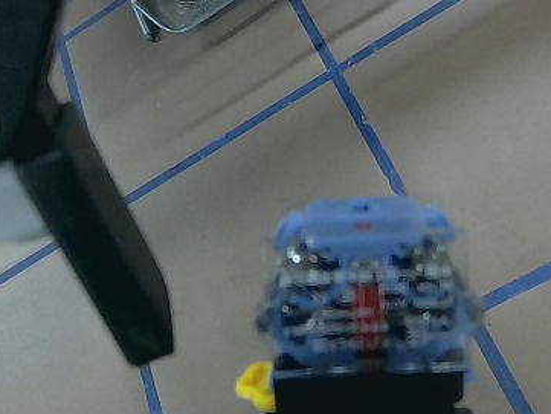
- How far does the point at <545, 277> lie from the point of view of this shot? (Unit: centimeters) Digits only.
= 45.4
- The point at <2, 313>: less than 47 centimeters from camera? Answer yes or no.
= No
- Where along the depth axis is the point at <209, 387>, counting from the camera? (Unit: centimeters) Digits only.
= 52.7
